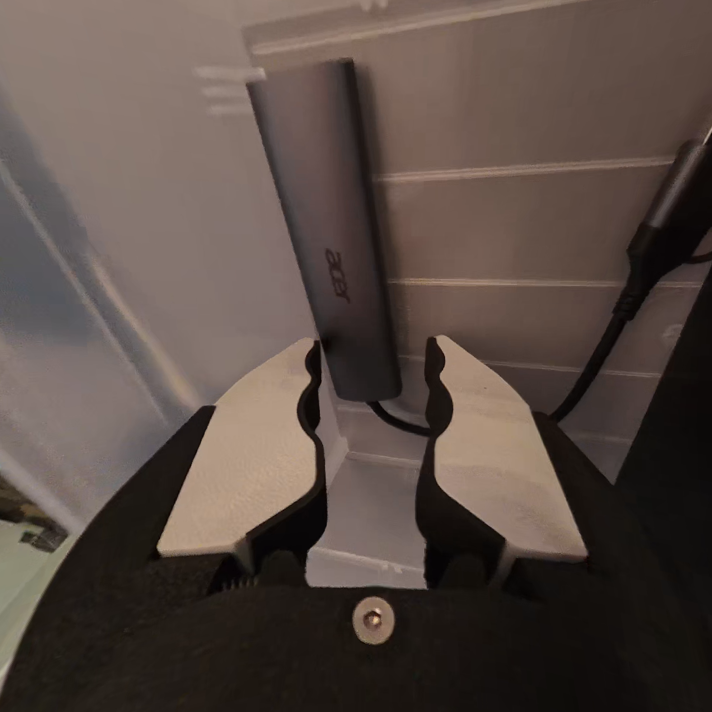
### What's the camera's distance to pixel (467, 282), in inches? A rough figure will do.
5 in from the camera.

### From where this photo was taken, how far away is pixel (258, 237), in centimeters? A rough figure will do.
I'd estimate 14 cm.

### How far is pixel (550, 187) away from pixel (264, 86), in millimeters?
Roughly 84 mm in a straight line.

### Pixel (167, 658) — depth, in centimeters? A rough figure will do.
5 cm from the camera.

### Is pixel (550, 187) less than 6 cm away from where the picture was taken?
no

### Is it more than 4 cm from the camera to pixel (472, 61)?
yes

